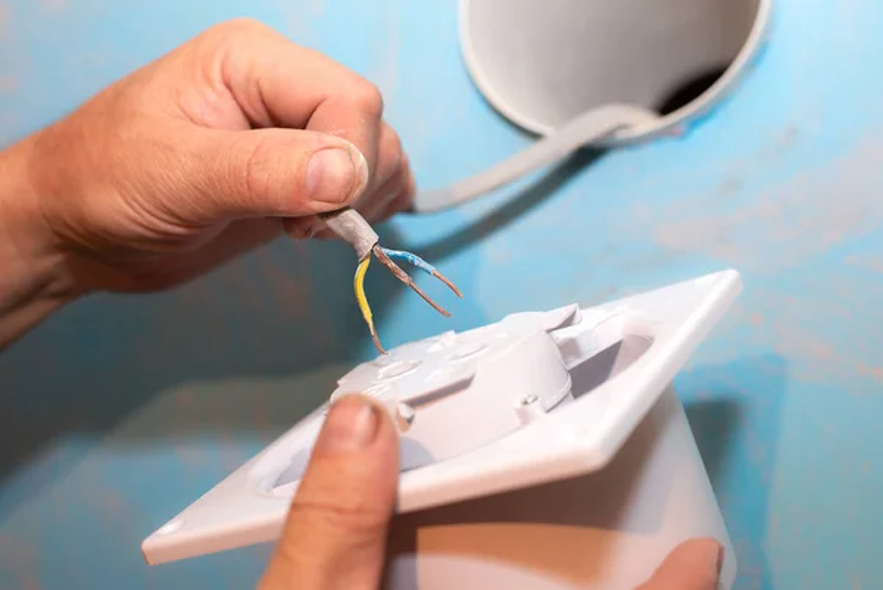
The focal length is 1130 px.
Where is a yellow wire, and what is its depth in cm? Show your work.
Location: (362, 292)
Edge pixels: (361, 261), (371, 334)
Apparent size = √((371 − 361)² + (334 − 261)²) = 74 px
Physical size ≈ 2.1 cm
Distance = focal length × physical size / apparent size = 1130 × 2.1 / 74 = 32.1 cm
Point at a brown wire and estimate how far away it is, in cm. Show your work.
Location: (406, 280)
Edge pixels: (374, 249), (449, 317)
Apparent size = √((449 − 374)² + (317 − 249)²) = 101 px
Physical size ≈ 2.9 cm
Distance = focal length × physical size / apparent size = 1130 × 2.9 / 101 = 32.4 cm
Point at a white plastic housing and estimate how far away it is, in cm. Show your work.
Location: (501, 417)
Edge pixels: (143, 545), (739, 289)
Apparent size = √((739 − 143)² + (545 − 289)²) = 649 px
Physical size ≈ 17.1 cm
Distance = focal length × physical size / apparent size = 1130 × 17.1 / 649 = 29.8 cm
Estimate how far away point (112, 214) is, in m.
0.41
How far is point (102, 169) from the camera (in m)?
0.40
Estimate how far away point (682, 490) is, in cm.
30.7
